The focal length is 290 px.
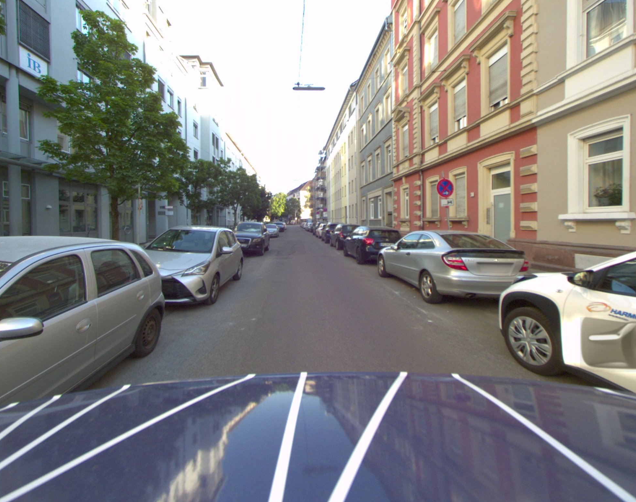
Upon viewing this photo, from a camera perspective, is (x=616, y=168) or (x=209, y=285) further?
(x=616, y=168)

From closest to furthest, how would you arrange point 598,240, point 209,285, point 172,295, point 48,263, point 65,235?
1. point 48,263
2. point 172,295
3. point 209,285
4. point 598,240
5. point 65,235

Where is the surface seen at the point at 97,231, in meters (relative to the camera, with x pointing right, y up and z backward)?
(-11.23, 0.97, -14.46)

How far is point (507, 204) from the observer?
9.92 m

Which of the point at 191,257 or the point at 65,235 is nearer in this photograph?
the point at 191,257

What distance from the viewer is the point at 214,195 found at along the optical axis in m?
28.7

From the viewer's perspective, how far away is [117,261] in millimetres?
3211

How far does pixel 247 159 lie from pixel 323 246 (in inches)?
1901

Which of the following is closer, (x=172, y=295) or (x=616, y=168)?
(x=172, y=295)

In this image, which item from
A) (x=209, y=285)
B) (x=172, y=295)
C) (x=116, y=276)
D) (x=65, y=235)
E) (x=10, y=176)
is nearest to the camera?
(x=116, y=276)

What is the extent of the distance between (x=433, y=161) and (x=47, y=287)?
14749 mm

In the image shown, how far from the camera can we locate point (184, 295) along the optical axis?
5.08 metres

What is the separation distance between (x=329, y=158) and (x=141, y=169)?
47.7m

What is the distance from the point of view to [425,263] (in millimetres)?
5903

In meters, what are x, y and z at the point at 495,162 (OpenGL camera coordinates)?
(5.92, 2.96, -9.92)

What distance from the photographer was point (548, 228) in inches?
323

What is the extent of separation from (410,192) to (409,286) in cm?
1132

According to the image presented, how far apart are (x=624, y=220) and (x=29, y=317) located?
31.2ft

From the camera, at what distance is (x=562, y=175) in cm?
760

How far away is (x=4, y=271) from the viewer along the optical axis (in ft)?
7.15

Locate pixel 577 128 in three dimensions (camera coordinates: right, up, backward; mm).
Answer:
(6162, 2919, -7085)

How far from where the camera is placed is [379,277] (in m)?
8.57

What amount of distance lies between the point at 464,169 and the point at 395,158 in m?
7.61
